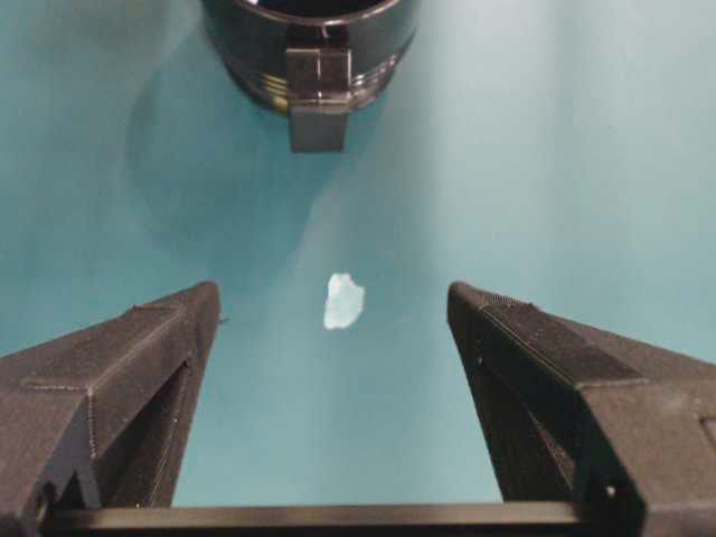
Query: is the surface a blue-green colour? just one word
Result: yes
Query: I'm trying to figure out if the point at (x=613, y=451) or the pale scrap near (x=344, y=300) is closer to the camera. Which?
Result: point at (x=613, y=451)
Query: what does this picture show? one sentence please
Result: a robot gripper's two dark jaws are open over a blue-green surface with a small pale scrap on it, and a dark round object sits at the top.
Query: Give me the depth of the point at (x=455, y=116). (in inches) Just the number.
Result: 9.7
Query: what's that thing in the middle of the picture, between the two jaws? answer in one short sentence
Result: it's a small, pale, irregularly shaped scrap.
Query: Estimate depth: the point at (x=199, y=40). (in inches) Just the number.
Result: 9.7
